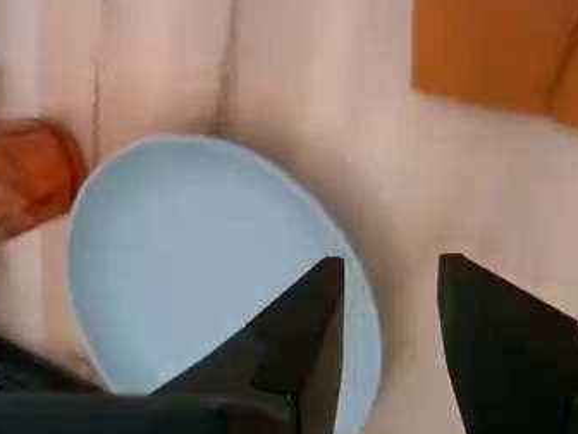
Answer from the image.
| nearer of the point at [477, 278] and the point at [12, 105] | The point at [477, 278] |
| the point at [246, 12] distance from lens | 267 mm |
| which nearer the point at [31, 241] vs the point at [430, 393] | The point at [430, 393] |
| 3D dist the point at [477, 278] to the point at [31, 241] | 367 mm |
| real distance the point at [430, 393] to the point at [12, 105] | 304 mm |
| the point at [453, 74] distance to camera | 227 mm |
